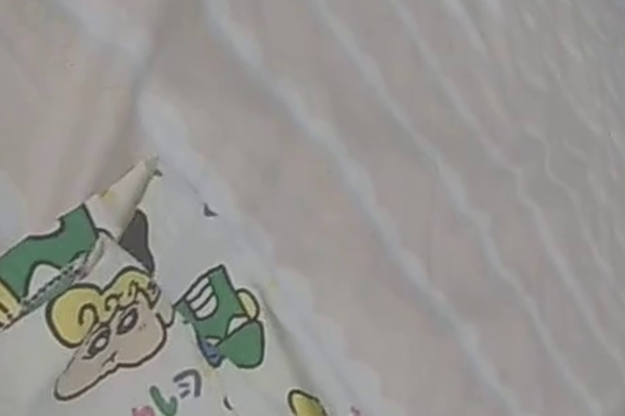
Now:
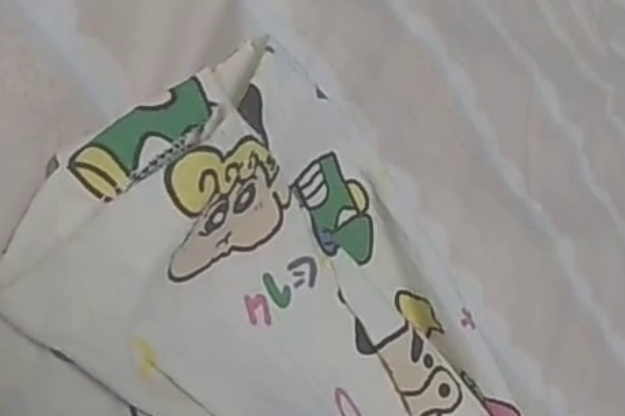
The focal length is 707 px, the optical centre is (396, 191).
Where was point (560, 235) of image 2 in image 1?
[463, 322]
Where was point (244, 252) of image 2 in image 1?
[130, 368]
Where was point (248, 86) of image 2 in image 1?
[135, 212]
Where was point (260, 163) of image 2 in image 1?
[141, 290]
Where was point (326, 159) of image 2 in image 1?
[215, 272]
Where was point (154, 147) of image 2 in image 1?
[43, 275]
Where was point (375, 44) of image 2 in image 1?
[272, 150]
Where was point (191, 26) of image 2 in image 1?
[85, 150]
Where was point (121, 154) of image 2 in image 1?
[13, 283]
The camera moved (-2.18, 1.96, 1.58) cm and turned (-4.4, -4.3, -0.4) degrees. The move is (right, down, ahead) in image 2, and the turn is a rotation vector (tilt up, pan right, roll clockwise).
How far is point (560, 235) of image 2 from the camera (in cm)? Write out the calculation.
In image 1: (463, 322)
Lens distortion: small
Without the rotation = (463, 322) rotated by (4.4, 4.3, 0.4) degrees = (515, 268)
Disparity in x = 515 - 560 = -45 px
Pixels from centre = 515 - 396 = 119 px
Depth = (focal length · move right - pixels from centre · move ahead) / disparity = (707 · (-2.18) - 119 · 1.58) / (-45) = (-1541.26 - 188.02) / (-45) = -1729.28 / (-45) = 38.4 cm
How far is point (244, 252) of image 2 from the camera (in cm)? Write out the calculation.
In image 1: (130, 368)
Lens distortion: too large to triangulate
Depth ≈ 19.3 cm
